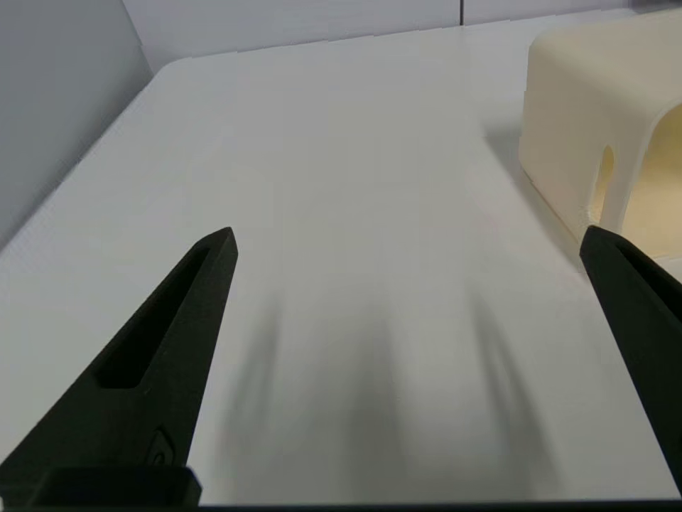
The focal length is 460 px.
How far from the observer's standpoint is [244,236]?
29.7 centimetres

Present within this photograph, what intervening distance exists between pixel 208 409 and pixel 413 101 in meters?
0.320

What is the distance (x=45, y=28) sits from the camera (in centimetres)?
42.6

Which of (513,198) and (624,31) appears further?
(513,198)

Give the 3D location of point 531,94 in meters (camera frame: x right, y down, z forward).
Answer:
(0.113, -0.096, 0.264)

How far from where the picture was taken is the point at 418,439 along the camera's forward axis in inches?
7.00

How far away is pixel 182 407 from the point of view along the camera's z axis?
8.7cm

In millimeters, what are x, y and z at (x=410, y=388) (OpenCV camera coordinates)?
(30, 57, 195)

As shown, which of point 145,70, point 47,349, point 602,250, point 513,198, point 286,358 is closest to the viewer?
point 602,250

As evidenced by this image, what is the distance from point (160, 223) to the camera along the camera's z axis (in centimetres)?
32.3

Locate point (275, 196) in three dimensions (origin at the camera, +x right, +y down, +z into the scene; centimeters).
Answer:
(-4.5, -4.1, 32.7)

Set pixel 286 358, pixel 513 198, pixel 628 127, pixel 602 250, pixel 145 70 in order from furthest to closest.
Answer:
pixel 145 70
pixel 513 198
pixel 286 358
pixel 628 127
pixel 602 250

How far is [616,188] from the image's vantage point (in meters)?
0.191

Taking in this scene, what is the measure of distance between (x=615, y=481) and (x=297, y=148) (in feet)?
1.012

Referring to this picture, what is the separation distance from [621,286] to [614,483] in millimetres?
98

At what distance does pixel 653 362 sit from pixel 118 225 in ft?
1.077

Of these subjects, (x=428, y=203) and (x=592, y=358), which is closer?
(x=592, y=358)

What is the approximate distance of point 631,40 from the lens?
0.702ft

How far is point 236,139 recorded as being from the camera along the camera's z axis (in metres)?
0.403

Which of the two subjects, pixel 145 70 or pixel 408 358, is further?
pixel 145 70

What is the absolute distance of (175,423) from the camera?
8.4cm

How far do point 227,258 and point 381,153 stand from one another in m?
0.254

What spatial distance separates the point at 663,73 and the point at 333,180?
0.208m
